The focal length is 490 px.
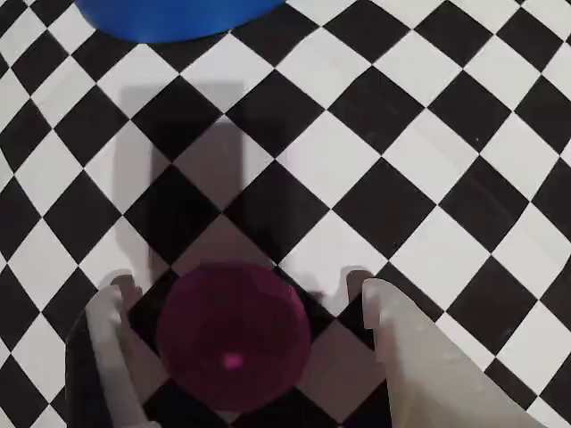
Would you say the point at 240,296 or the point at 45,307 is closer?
the point at 240,296

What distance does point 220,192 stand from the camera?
126mm

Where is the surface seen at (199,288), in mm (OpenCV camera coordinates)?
(-24, 15, 95)

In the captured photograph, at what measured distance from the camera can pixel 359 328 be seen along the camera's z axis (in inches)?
4.69

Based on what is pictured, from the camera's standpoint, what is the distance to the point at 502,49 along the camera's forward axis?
0.456 ft

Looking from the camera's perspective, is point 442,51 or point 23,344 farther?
point 442,51

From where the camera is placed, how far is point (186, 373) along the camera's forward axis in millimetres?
90

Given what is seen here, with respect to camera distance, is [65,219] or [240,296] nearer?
[240,296]

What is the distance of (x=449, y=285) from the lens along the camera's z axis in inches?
4.82

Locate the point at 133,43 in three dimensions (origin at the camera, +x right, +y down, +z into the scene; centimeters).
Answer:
(-6.0, -5.3, 13.6)

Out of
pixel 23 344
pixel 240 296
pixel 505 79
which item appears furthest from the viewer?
pixel 505 79

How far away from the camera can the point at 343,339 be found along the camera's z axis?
119mm

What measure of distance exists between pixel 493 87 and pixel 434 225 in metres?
0.048

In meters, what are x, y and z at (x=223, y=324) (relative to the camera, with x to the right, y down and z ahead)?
(-0.019, 0.022, 0.090)

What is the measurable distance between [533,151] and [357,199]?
5.6 centimetres

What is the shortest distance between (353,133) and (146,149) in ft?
0.189

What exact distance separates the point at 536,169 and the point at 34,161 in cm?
15.2

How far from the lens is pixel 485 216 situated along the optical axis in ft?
0.416

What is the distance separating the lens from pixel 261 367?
0.090 meters

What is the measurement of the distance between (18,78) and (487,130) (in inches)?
6.16

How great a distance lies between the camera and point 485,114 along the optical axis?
133 millimetres

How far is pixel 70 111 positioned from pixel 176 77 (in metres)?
0.036

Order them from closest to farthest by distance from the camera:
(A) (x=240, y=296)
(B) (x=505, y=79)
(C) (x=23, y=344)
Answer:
(A) (x=240, y=296) < (C) (x=23, y=344) < (B) (x=505, y=79)
